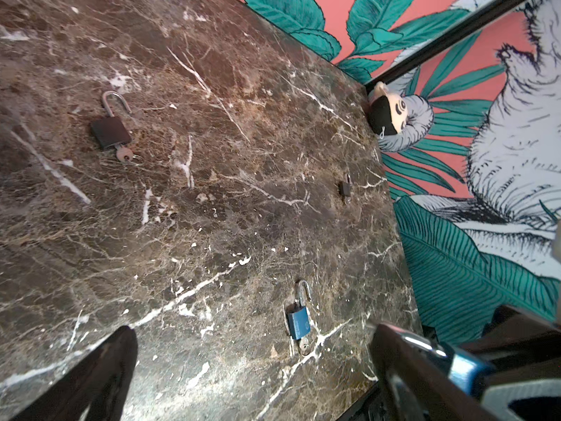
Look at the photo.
1. Next, the distance between point (346, 200) and the small black padlock at (345, 188).
(A) 8.2cm
(B) 4.6cm
(C) 2.5cm
(C) 2.5cm
2. Work out whether point (505, 315) or the small black padlock at (345, 188) is the more distant one.
(A) the small black padlock at (345, 188)
(B) point (505, 315)
(A) the small black padlock at (345, 188)
3. Measure how far point (352, 258) and the key at (124, 154) are from each other.
(A) 22.1cm
(B) 45.7cm
(B) 45.7cm
4. Measure the straight-line distance from point (103, 371) to point (511, 291).
(A) 351.1cm
(B) 82.6cm
(C) 170.2cm
(D) 724.1cm
(B) 82.6cm
5. Do you think point (511, 291) or the key at (124, 154) is closer to the camera?
(A) the key at (124, 154)
(B) point (511, 291)
(A) the key at (124, 154)
6. Looking at this photo, what's the depth of point (352, 258)?
(A) 28.1cm
(B) 8.0cm
(C) 52.7cm
(D) 15.0cm
(C) 52.7cm
7. Tell which is farther away: point (103, 371) or point (36, 340).
(A) point (36, 340)
(B) point (103, 371)
(A) point (36, 340)
